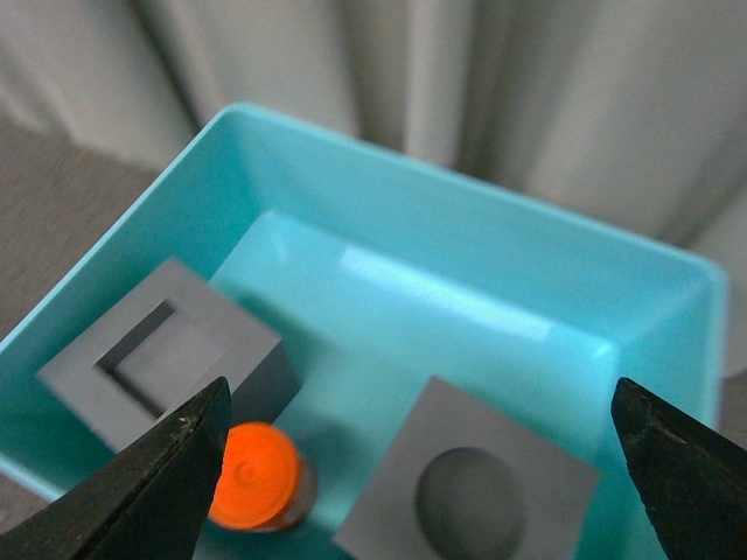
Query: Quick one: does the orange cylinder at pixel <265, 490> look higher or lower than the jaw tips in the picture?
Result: Lower.
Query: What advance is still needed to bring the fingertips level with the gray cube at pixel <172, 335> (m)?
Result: 0.137 metres.
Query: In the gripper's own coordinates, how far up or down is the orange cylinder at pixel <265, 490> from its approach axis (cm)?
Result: Down: 11.5 centimetres.
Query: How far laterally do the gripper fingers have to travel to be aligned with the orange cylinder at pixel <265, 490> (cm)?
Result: Left: 5.7 centimetres.
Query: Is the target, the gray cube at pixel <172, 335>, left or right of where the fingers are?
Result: Left.
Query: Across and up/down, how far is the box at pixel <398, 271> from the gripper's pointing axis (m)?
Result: Right: 0.010 metres and down: 0.101 metres.
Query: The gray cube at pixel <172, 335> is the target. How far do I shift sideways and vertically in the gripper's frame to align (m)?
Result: Left: 0.123 metres and down: 0.086 metres.
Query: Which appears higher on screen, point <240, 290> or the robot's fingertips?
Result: Point <240, 290>.
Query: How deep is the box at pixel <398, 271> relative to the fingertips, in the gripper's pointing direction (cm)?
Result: 24.2 centimetres.
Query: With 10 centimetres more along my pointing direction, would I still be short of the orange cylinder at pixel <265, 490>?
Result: No.
